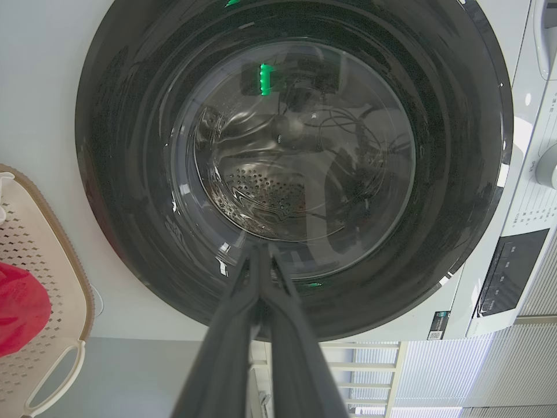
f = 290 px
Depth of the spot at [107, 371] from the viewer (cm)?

63.1 cm.

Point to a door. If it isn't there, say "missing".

[292, 162]

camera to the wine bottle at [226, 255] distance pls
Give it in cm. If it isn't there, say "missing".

missing

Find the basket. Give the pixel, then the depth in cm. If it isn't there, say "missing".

[60, 278], 39.6 cm

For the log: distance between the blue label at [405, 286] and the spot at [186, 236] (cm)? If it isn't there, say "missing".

missing

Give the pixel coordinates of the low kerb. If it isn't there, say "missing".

missing

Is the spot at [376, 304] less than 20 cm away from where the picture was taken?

No.

